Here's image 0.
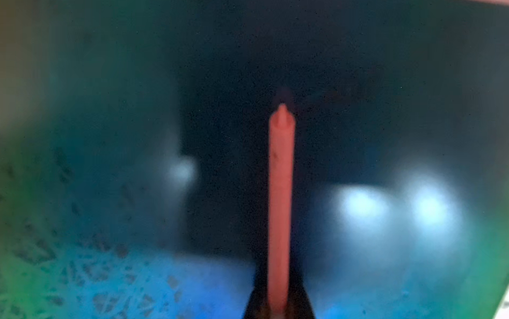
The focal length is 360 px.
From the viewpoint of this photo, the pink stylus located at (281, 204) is 8 centimetres away.
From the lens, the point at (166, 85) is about 7 centimetres away.
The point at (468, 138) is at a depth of 7 centimetres.
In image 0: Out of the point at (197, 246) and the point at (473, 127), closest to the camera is the point at (473, 127).
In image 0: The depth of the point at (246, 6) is 7 centimetres.
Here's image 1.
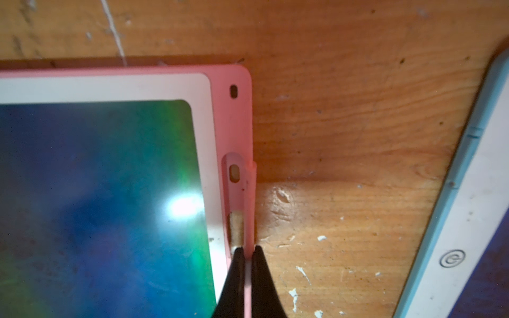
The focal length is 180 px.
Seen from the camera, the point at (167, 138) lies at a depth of 8 centimetres.
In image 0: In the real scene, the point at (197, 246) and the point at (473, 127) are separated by 7 centimetres, point to point.
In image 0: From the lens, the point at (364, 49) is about 7 centimetres away.
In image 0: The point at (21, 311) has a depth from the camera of 11 centimetres.
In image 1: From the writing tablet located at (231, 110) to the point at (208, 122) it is 1 centimetre.
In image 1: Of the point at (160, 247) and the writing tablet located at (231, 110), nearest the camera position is the writing tablet located at (231, 110).
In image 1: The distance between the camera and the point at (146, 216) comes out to 9 centimetres.
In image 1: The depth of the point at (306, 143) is 8 centimetres.
